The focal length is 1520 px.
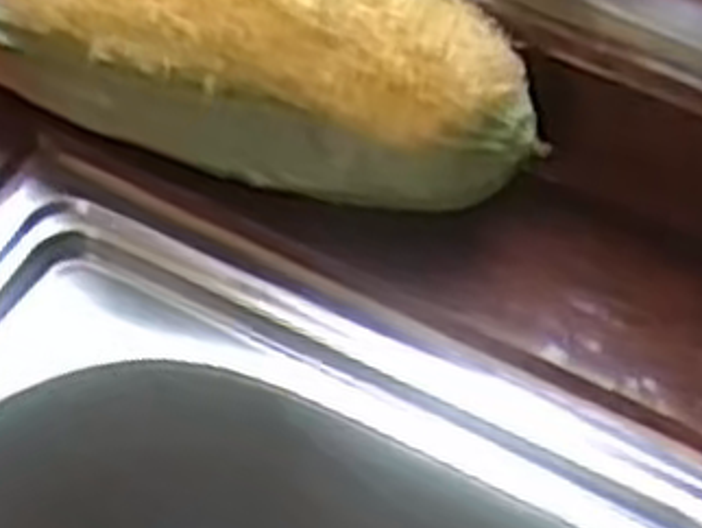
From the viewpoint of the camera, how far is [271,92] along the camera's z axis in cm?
55.8

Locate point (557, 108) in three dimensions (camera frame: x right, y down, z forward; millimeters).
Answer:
(81, -61, 611)

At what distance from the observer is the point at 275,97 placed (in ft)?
1.835

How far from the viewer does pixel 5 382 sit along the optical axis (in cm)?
59.1

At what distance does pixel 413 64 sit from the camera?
1.769 ft

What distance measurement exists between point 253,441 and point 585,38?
208 millimetres

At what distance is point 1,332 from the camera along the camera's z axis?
0.602 meters

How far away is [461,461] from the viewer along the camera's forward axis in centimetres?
60.2

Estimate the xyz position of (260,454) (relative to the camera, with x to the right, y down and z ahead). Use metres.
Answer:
(-0.038, 0.080, 0.632)

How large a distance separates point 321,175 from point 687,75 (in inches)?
5.58

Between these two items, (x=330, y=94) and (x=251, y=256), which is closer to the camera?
(x=330, y=94)

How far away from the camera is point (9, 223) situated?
626 mm

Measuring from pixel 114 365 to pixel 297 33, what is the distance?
0.498ft

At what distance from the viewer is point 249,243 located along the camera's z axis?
0.633 m

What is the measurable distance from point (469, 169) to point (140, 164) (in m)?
0.145

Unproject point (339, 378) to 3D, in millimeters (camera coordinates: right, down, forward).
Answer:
(-5, 46, 612)

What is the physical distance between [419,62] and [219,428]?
17.9 centimetres

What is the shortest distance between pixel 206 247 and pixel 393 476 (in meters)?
0.123

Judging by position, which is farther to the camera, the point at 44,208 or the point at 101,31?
the point at 44,208

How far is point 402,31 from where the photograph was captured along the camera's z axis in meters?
0.544
